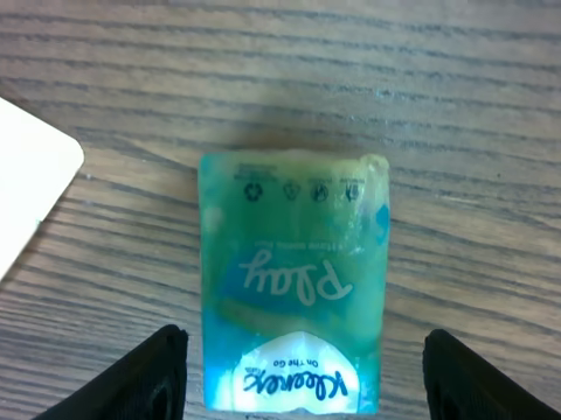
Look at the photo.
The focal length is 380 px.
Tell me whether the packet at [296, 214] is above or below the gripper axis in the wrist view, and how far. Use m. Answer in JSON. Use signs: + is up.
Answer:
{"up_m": 0.030}
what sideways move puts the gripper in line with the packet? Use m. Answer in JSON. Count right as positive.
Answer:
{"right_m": -0.005}
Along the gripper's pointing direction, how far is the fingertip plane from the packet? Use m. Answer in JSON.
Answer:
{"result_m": 0.015}
